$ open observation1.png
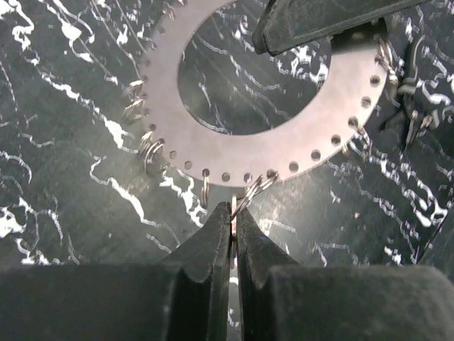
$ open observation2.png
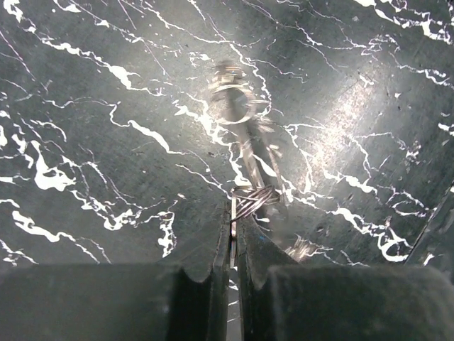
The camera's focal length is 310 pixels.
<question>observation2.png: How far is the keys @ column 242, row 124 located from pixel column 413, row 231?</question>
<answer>20.8 cm</answer>
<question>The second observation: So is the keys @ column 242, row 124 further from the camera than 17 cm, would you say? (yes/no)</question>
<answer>yes</answer>
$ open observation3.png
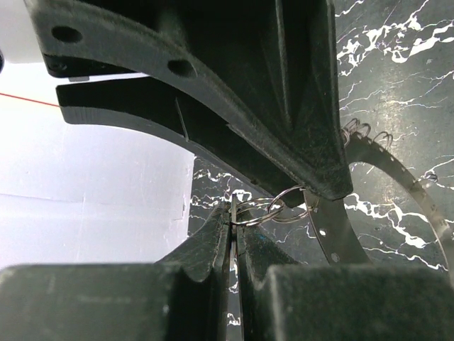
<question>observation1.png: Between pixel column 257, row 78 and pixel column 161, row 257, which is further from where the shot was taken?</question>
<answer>pixel column 257, row 78</answer>
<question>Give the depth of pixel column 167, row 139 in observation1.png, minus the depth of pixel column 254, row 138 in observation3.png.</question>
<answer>5.9 cm</answer>
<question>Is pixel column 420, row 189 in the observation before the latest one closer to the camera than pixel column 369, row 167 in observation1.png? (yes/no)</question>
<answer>yes</answer>
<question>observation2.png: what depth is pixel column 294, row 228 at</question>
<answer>30.9 cm</answer>
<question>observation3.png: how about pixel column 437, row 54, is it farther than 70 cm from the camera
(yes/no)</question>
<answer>no</answer>
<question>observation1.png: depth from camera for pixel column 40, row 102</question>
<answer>28.9 cm</answer>
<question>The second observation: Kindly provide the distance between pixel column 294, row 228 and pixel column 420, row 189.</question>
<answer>13.5 cm</answer>
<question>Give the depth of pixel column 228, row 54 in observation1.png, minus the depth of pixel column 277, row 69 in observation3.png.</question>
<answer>22.9 cm</answer>
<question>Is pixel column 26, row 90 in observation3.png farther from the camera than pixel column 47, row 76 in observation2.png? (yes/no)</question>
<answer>yes</answer>
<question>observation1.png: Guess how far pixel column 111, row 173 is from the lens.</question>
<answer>29.4 cm</answer>
